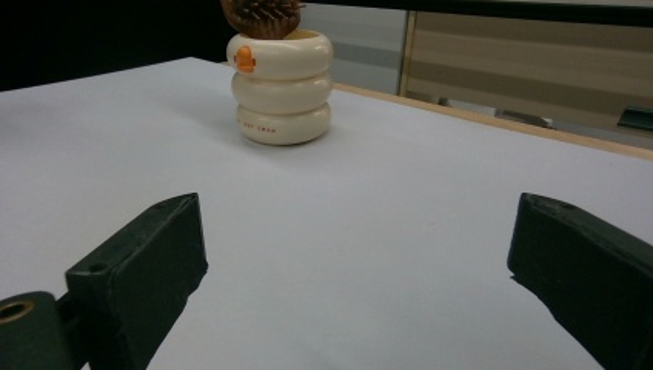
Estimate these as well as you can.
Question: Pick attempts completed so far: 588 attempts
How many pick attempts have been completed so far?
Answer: So far, 588 pick attempts have been completed.

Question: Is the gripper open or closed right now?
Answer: The gripper is open, with its two dark jaws spread wide apart.

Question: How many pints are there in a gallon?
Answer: There are 8 pints in a gallon.

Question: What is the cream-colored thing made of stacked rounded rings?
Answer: It looks like a cup-shaped holder with a small orange decoration near the top.

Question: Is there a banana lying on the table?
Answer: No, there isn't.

Question: Quick one: depth of the cup at (282, 85)? Give it in cm. Digits only.
Answer: 30.7

